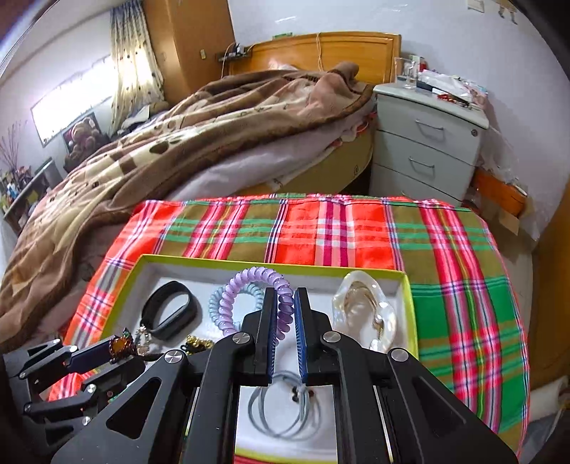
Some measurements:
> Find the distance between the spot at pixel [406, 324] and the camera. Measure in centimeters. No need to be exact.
14
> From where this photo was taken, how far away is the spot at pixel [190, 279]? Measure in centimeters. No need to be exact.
22
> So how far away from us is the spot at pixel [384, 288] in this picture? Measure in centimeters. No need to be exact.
17
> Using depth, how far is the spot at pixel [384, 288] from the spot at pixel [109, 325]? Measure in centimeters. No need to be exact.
27
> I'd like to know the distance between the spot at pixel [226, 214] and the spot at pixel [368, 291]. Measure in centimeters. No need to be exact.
21
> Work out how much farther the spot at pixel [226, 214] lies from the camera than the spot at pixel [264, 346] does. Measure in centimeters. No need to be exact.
22
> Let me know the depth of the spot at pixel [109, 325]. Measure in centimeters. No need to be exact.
16
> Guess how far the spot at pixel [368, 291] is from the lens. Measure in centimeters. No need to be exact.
15
